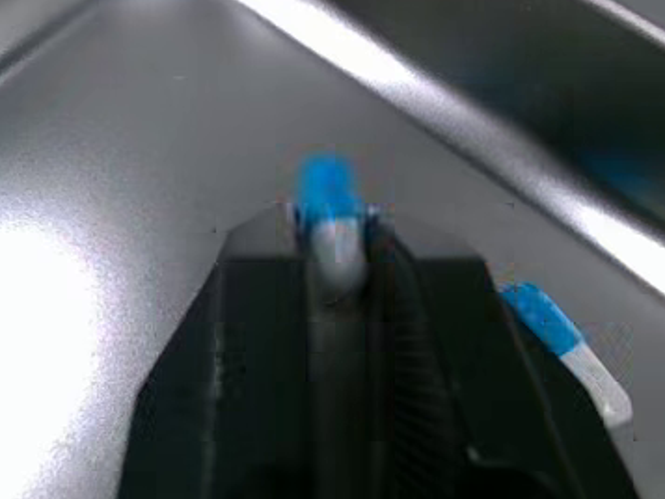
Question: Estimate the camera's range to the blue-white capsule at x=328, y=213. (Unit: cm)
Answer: approx. 10.5 cm

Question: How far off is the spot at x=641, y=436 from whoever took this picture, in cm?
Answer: approx. 10.4 cm

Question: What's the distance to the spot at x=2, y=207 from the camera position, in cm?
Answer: approx. 10.2 cm

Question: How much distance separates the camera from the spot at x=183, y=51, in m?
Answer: approx. 0.117 m

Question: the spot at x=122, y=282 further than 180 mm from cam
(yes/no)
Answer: no

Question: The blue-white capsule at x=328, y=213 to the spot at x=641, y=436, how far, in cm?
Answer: approx. 5.2 cm

